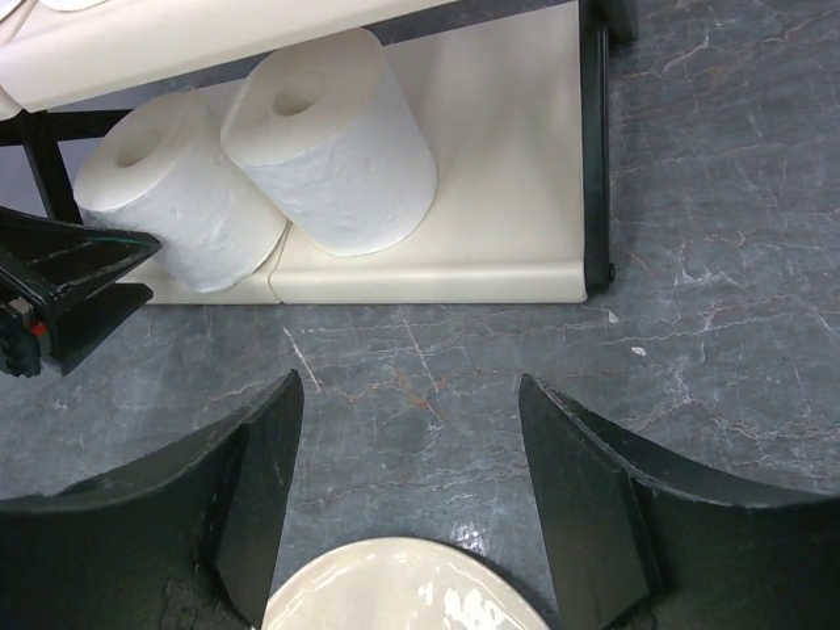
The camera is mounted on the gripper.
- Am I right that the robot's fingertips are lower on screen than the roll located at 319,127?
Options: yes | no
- yes
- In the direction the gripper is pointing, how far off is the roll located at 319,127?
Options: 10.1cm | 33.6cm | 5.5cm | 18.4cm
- 18.4cm
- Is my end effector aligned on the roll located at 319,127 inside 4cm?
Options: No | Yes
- No
